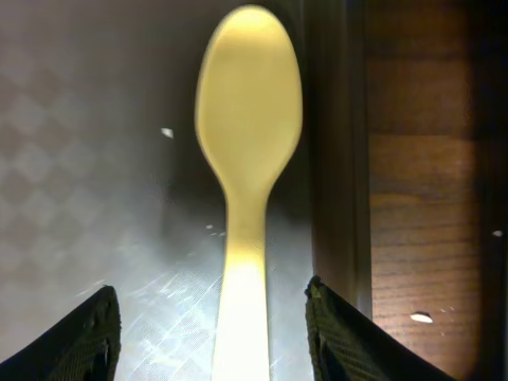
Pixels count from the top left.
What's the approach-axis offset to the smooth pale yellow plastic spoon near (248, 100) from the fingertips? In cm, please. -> 3.7 centimetres
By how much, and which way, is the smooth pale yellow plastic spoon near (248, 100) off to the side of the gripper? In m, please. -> 0.013 metres right
